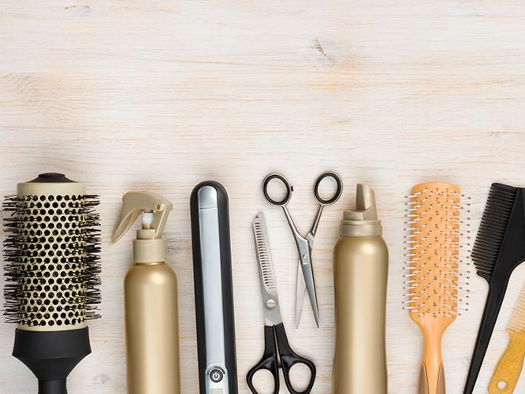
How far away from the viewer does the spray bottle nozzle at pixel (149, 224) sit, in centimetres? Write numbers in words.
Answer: One hundred nine centimetres
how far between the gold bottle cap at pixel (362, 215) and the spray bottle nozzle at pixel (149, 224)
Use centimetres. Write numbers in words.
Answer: Twenty-two centimetres
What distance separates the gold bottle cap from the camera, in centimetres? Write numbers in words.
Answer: One hundred nine centimetres
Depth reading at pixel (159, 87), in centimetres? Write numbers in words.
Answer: One hundred fourteen centimetres
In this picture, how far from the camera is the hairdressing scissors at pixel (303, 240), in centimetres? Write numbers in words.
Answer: One hundred thirteen centimetres
